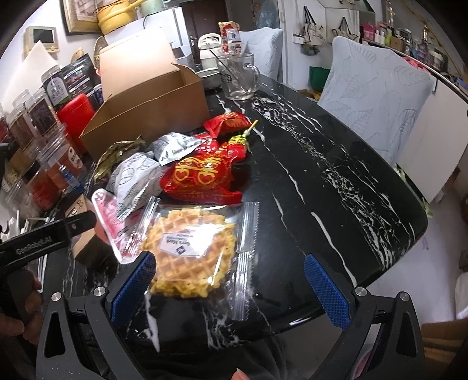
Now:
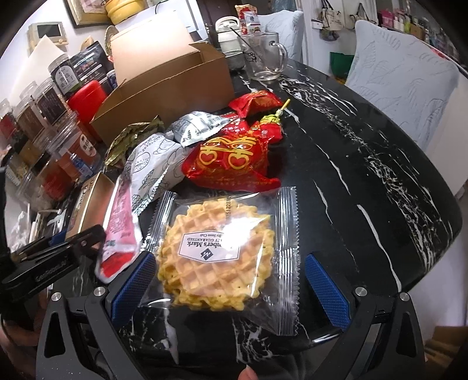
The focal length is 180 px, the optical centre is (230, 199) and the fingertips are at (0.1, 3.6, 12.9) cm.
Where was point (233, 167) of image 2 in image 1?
[201, 183]
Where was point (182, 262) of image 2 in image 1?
[161, 255]
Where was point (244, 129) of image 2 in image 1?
[215, 148]
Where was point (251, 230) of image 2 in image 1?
[217, 234]
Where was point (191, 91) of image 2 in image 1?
[171, 111]
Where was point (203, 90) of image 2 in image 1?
[181, 110]
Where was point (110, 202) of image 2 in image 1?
[97, 210]
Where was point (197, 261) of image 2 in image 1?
[172, 255]
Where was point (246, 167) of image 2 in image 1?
[212, 183]
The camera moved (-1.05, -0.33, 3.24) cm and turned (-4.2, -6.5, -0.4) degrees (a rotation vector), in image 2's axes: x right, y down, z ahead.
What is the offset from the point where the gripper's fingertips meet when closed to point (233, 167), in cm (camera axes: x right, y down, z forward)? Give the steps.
In image 1: (201, 183)
Lens distortion: too large to triangulate
Depth ≈ 14.8 cm
Right of the camera = (x - centre x) * depth / focal length = (233 - 230) * 14.8 / 180 = 0.2 cm
Down from the camera = (y - centre y) * depth / focal length = (167 - 199) * 14.8 / 180 = -2.6 cm
Offset = (right, down, depth) - fingertips = (0.2, -2.6, 14.8) - (0.1, 3.6, 12.9) = (0.1, -6.2, 1.9) cm
Between the fingers? no
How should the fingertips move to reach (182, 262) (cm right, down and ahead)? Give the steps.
In image 1: (161, 255)
Lens distortion: too large to triangulate
Depth ≈ 11.1 cm
Right of the camera ≈ -3.2 cm
Down from the camera ≈ 4.2 cm
Offset = (right, down, depth) - fingertips = (-3.2, 4.2, 11.1) - (0.1, 3.6, 12.9) = (-3.3, 0.6, -1.8) cm
Between the fingers? maybe
